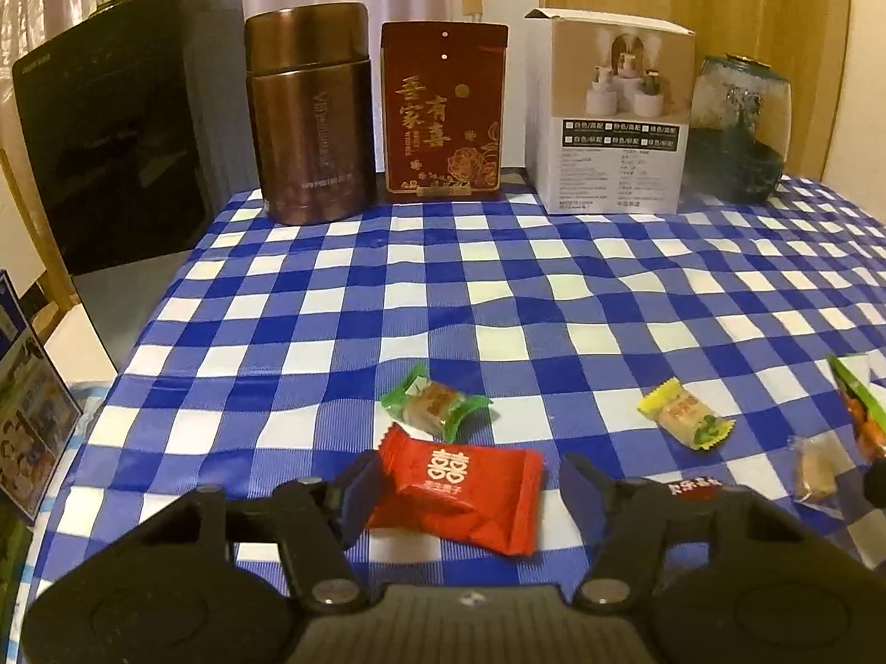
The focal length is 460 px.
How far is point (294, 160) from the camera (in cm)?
34.8
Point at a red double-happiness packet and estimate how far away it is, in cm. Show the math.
Location: (460, 492)
Endpoints: (448, 538), (466, 444)
Size in the image = √((466 − 448)² + (538 − 444)²) = 96 px
True size ≈ 3.6 cm
Depth = focal length × true size / size in the image = 460 × 3.6 / 96 = 17.2 cm
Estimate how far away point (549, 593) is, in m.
0.060
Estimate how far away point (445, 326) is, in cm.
27.0
